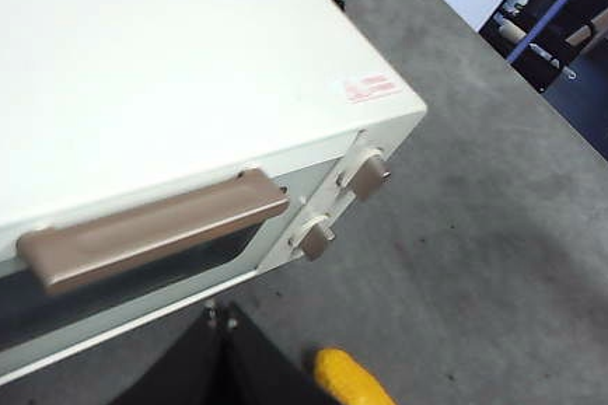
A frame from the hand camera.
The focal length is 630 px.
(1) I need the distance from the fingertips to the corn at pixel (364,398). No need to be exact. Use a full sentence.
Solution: The gap between the jaw tips and the corn at pixel (364,398) is about 37 cm.
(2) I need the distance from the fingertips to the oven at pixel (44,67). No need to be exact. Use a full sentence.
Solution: The gap between the jaw tips and the oven at pixel (44,67) is about 22 cm.
